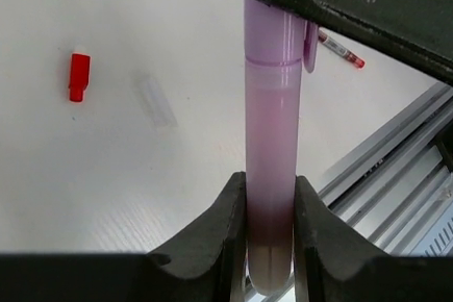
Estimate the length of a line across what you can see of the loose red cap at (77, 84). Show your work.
Actual size ≈ 3.5 cm
Endpoints: (76, 102), (81, 54)
Size in the image = √((81 - 76)² + (102 - 54)²) = 48 px
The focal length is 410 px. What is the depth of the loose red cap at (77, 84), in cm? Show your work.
Depth = focal length · actual size / size in the image = 410 · 3.5 / 48 = 29.9 cm
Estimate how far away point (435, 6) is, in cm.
8.5
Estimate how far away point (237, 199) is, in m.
0.11
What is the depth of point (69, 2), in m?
0.30
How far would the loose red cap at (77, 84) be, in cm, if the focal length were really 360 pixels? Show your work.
Depth = focal length · actual size / size in the image = 360 · 3.5 / 48 = 26.2 cm
